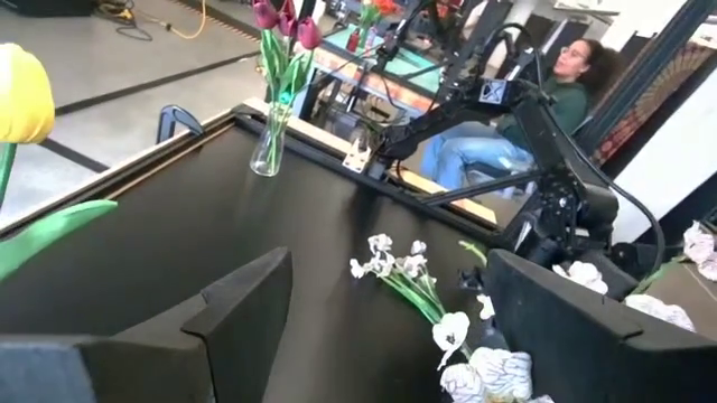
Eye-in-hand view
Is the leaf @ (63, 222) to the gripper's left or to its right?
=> Left
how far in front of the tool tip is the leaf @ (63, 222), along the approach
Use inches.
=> 2.5 inches
